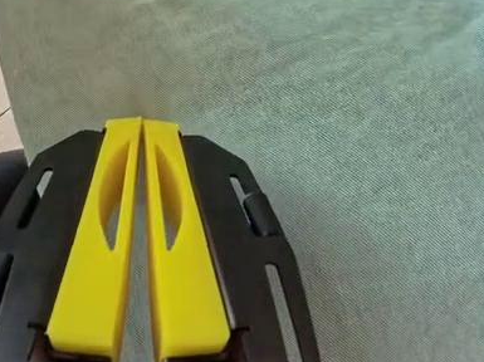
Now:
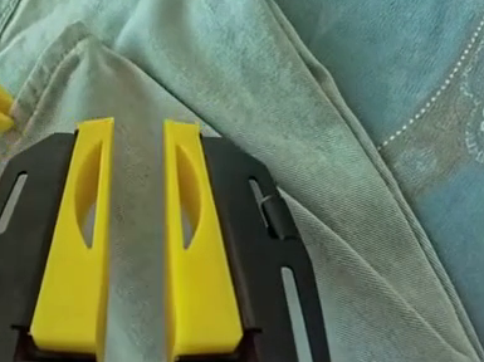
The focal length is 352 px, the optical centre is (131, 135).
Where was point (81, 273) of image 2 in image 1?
moved
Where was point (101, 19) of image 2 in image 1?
out of view
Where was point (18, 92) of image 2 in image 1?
[298, 41]
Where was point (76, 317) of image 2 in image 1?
moved
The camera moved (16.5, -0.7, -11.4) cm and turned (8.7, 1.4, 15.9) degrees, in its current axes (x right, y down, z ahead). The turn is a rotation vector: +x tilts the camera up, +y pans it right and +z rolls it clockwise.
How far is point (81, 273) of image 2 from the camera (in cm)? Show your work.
Match in image 1: it moved, so can't triangulate
Depth ≈ 7.1 cm
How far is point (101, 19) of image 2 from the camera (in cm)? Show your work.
Match in image 1: out of view, so can't triangulate
Depth ≈ 27.0 cm
